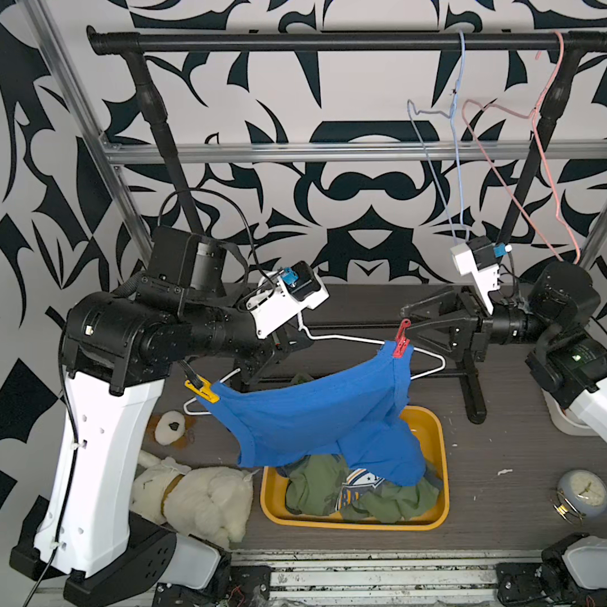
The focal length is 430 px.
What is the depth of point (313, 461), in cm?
81.5
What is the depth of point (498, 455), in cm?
92.2
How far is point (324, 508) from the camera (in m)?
0.79
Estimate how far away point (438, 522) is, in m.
0.76
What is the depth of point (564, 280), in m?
0.49
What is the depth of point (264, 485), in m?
0.80
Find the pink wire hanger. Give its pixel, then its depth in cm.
(534, 225), 115.3 cm
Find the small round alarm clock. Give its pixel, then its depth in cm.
(587, 490), 82.7 cm
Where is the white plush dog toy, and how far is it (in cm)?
(213, 504), 74.1 cm
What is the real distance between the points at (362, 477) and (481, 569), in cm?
27.9
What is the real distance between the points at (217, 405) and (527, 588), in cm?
62.7
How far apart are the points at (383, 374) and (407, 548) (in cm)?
40.8
